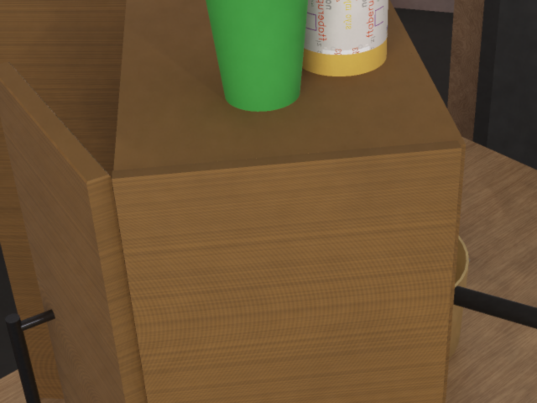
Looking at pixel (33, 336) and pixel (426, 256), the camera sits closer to pixel (426, 256).
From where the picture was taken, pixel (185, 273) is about 559 mm away.
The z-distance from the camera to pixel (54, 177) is 582 mm.
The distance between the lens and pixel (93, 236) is 543 mm.
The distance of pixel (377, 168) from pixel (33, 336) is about 657 mm.
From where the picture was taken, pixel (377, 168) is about 531 mm away.
